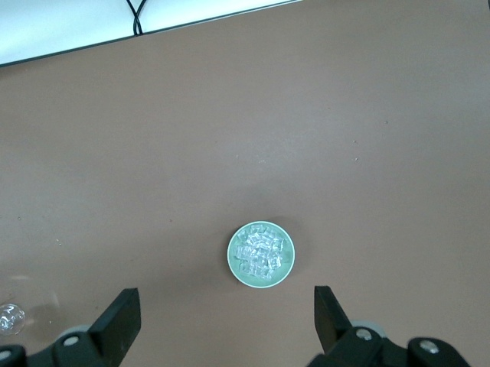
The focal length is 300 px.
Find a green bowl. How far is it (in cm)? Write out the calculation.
Position in the image: (250, 280)
Edge pixels: (227, 254), (294, 254)
Apparent size = 294 - 227 = 67 px
Real size ~ 13.3 cm
Depth = focal length * real size / apparent size = 300 * 13.3 / 67 = 59.6 cm
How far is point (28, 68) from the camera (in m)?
0.630
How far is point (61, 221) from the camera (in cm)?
63.7
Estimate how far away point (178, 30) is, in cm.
63.1
